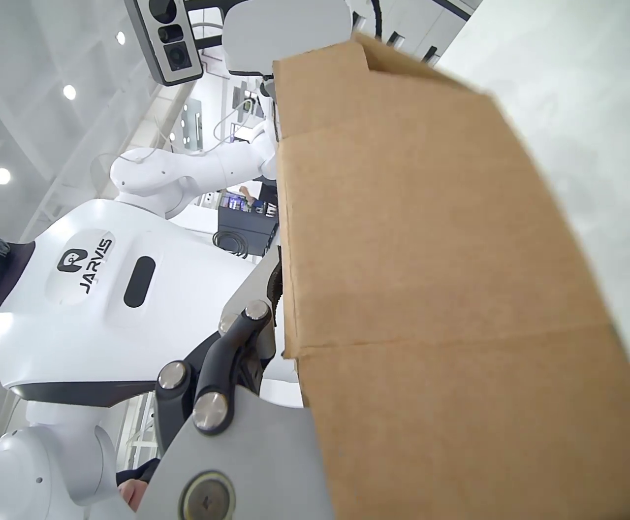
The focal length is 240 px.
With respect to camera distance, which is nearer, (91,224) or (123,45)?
(91,224)

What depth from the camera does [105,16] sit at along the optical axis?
339.9 centimetres

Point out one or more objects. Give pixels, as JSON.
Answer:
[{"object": "carton", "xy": [417, 245]}]

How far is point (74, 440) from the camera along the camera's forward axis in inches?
10.87

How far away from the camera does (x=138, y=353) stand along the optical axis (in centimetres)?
28.8

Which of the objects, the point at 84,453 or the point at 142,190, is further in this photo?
the point at 142,190

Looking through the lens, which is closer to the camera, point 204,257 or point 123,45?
point 204,257

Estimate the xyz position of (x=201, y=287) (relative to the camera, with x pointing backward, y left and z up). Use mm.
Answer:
(-355, 152, -48)

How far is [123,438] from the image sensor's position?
141.29 inches

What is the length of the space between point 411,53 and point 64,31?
5038mm

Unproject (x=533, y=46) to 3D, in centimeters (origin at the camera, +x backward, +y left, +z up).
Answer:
(-29.2, -33.9, 30.8)

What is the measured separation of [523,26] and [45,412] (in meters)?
0.855

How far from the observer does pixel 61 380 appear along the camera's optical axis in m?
0.253

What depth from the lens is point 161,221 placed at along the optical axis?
368 millimetres

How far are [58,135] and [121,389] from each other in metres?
5.047

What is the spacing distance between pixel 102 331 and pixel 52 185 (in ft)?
16.362

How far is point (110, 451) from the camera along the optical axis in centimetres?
32.1

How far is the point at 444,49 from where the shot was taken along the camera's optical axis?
659mm
